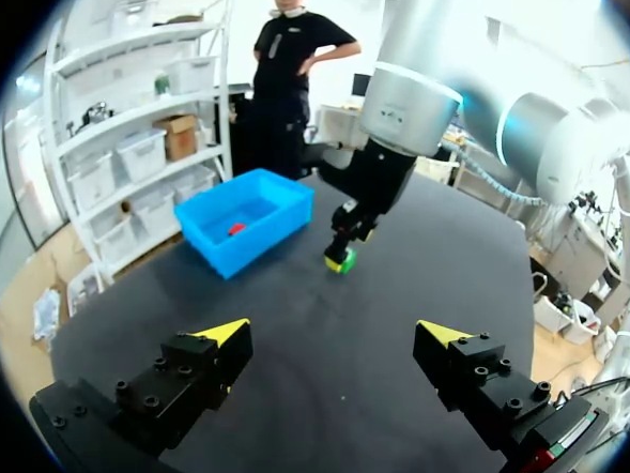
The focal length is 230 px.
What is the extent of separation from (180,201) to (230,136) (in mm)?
615

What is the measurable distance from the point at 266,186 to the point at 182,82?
108.9 centimetres

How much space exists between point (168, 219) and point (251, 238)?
127.7cm

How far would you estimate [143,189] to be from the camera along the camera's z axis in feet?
3.88

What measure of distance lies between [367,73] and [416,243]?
316.9 cm

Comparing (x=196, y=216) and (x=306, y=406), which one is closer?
(x=306, y=406)

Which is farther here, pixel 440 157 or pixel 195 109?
pixel 440 157

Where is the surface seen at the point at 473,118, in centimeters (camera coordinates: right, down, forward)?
(15.2, -11.8, 15.8)

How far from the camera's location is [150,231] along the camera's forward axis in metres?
1.18

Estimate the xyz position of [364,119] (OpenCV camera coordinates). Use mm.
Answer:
(48, -120, 204)

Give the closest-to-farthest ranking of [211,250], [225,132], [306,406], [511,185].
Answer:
[306,406] < [211,250] < [225,132] < [511,185]

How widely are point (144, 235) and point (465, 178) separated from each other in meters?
3.46

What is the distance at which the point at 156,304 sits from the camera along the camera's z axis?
28.0cm

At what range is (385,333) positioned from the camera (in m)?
0.28

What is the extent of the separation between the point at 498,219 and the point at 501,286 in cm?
34.3

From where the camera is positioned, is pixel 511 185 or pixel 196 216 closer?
pixel 196 216

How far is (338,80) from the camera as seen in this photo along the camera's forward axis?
2625 mm

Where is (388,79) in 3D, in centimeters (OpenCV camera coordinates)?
(6.4, -14.4, 16.2)

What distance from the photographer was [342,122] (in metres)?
3.14

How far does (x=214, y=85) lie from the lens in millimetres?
1194

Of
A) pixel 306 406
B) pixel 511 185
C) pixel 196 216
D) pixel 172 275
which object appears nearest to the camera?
pixel 306 406

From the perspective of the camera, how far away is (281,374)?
0.23 m

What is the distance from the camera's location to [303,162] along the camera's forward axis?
1549 mm
